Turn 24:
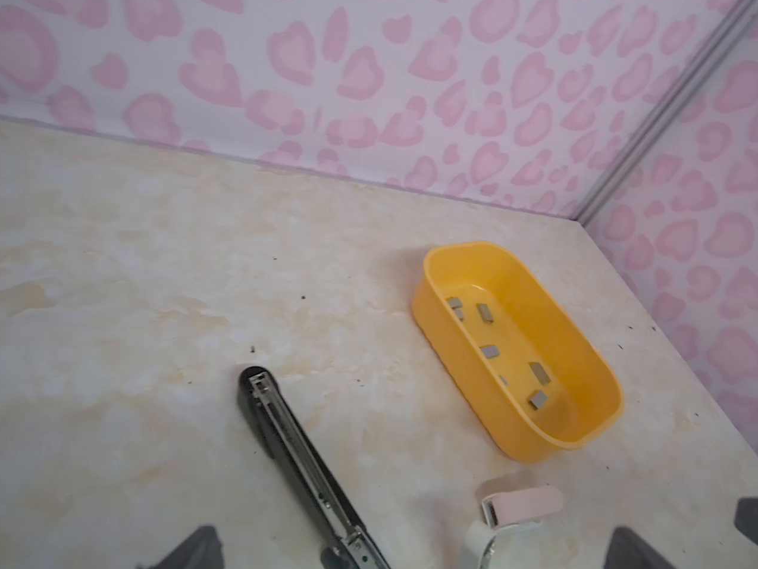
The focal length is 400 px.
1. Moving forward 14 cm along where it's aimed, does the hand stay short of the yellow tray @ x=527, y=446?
Yep
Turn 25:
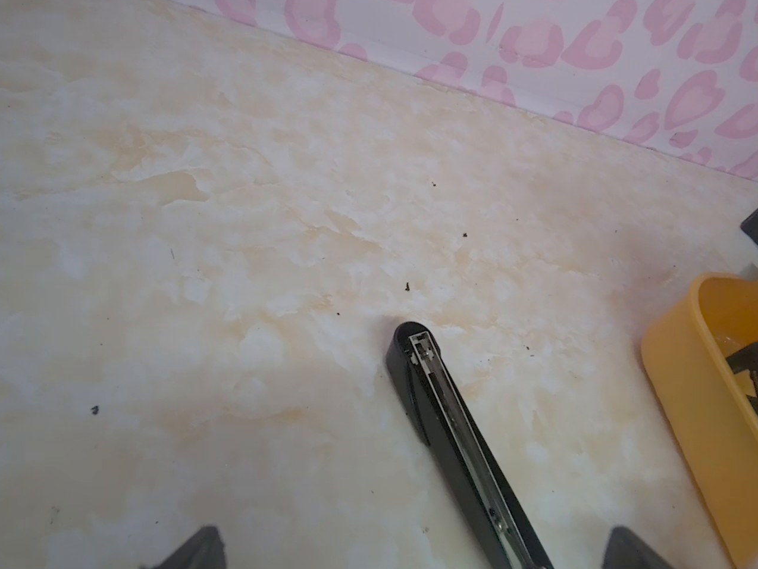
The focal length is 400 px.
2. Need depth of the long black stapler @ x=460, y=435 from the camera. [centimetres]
21.8 cm
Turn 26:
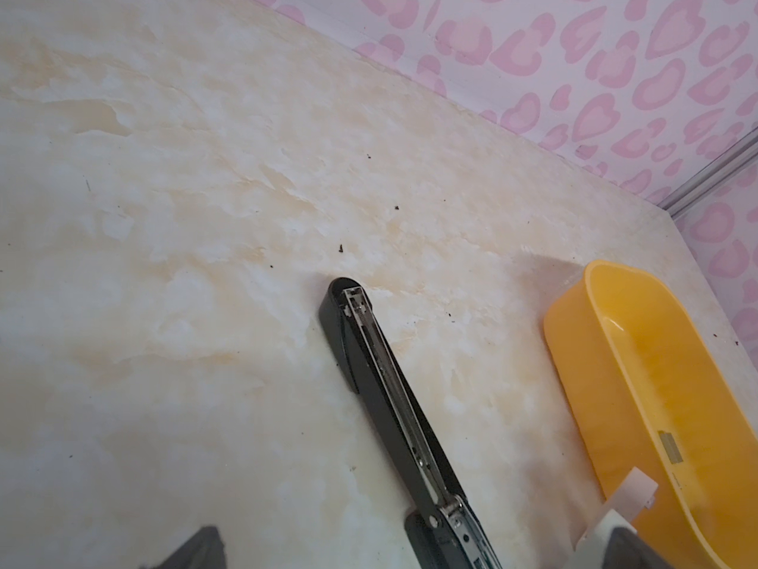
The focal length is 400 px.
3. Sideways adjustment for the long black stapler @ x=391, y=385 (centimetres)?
0.9 cm left
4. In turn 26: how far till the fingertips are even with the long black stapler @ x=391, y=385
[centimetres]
13.4 cm
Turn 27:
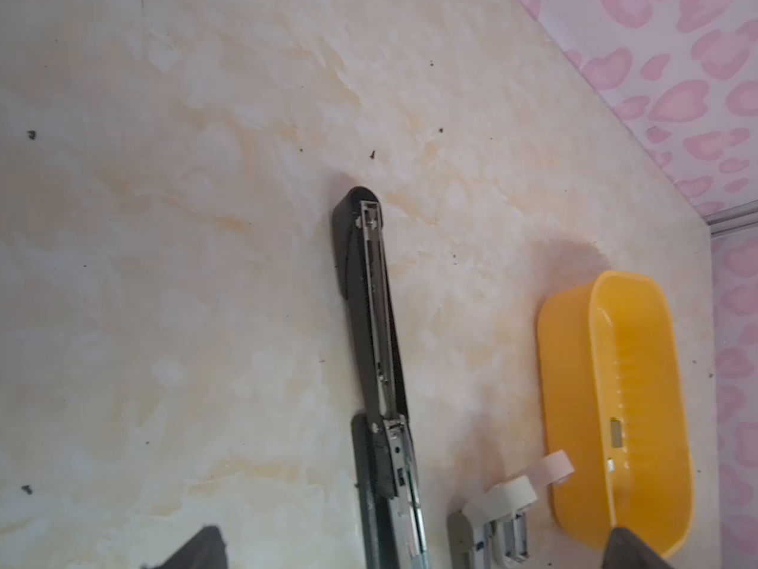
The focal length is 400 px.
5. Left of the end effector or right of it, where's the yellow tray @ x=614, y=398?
Right
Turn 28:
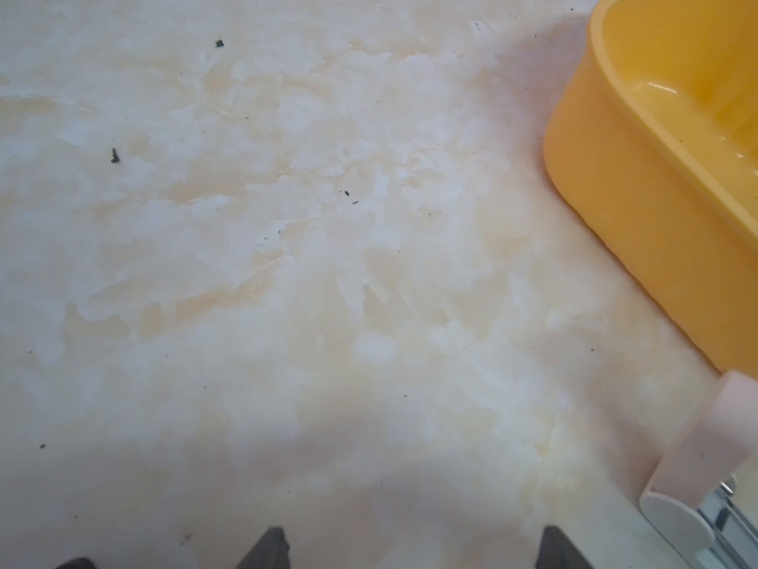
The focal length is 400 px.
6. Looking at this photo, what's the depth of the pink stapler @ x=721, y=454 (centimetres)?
12.2 cm
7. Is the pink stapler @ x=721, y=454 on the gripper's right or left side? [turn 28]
Right
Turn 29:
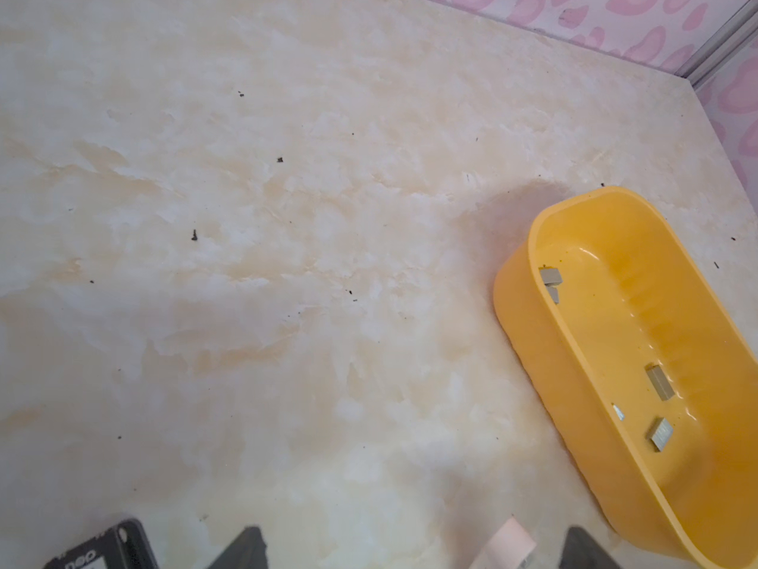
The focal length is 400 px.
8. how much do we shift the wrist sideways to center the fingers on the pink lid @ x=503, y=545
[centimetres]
5.0 cm right
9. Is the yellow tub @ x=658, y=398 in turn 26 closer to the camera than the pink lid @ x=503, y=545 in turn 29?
Nope
